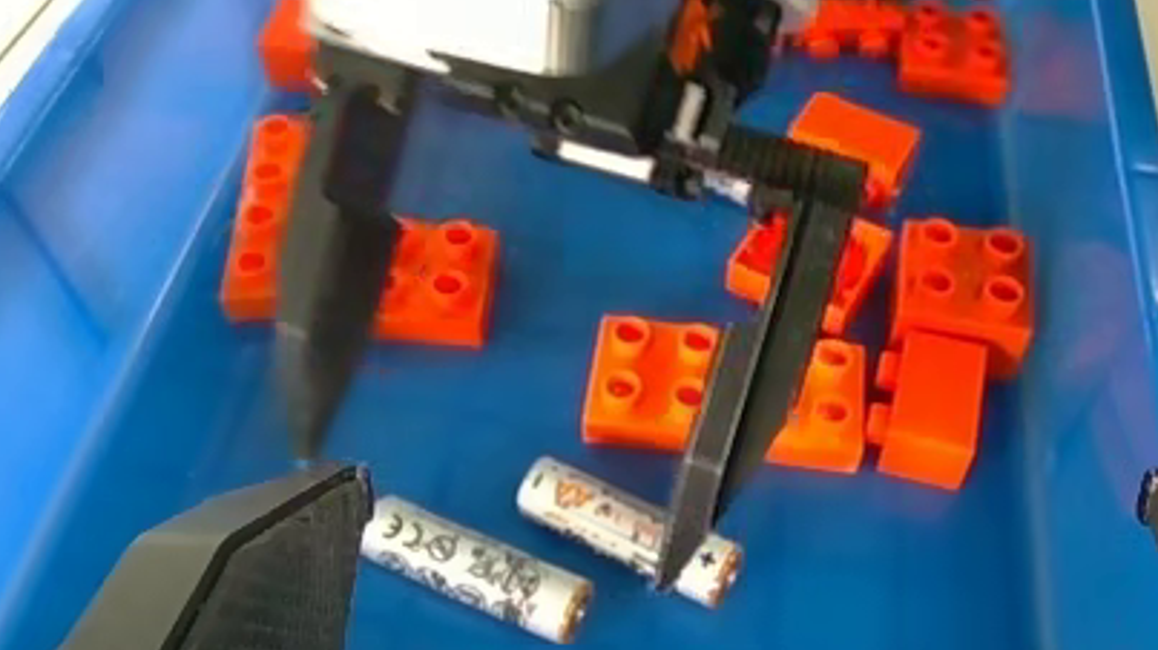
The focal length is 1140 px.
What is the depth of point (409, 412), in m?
0.247
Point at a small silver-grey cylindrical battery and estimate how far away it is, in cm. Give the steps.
Pixel: (409, 542)
Opposite edges: (461, 603), (488, 540)
Apparent size = sqrt((488 - 461)^2 + (603 - 540)^2) = 69 px
True size: about 1.3 cm
Depth = focal length * true size / apparent size = 1140 * 1.3 / 69 = 21.5 cm
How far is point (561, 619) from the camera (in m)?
0.216
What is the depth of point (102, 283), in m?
0.240
